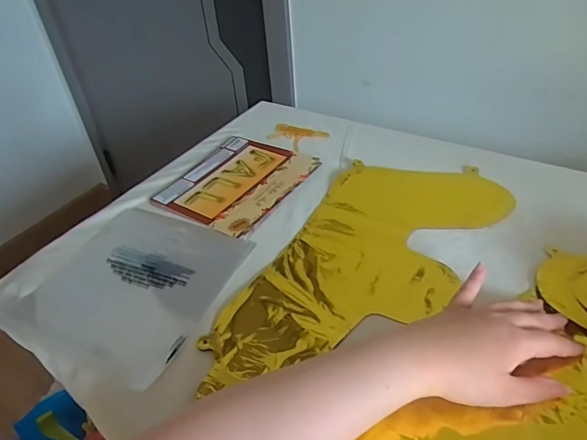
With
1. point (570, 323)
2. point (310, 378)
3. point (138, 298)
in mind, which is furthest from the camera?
point (138, 298)

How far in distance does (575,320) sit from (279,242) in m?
0.309

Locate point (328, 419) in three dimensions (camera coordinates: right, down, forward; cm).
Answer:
(2.5, 14.2, 31.7)

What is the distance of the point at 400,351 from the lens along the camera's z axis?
361 mm

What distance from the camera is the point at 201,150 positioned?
0.722 meters

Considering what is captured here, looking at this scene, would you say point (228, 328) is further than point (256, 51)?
No

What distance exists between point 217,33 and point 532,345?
1036 millimetres

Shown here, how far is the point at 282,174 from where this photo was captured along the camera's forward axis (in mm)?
645

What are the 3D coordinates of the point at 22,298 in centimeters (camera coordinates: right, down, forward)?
(-30.4, 8.8, 48.5)

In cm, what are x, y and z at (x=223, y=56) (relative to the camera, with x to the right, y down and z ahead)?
(-18.3, -42.9, 115.4)

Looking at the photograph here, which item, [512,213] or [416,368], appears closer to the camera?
[416,368]

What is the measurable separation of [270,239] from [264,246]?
0.045 feet

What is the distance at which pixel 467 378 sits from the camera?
34.8 cm

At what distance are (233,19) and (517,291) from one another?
919 millimetres

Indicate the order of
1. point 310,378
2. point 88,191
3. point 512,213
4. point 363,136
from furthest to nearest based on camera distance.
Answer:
point 88,191, point 363,136, point 512,213, point 310,378

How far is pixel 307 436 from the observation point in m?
0.308

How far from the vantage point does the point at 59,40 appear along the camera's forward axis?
5.581 feet

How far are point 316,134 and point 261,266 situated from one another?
299 millimetres

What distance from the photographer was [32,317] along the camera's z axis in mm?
459

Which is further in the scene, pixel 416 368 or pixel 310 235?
pixel 310 235

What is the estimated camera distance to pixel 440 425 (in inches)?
14.71

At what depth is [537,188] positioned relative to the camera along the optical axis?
1.876 feet

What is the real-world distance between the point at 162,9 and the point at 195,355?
1.604 meters
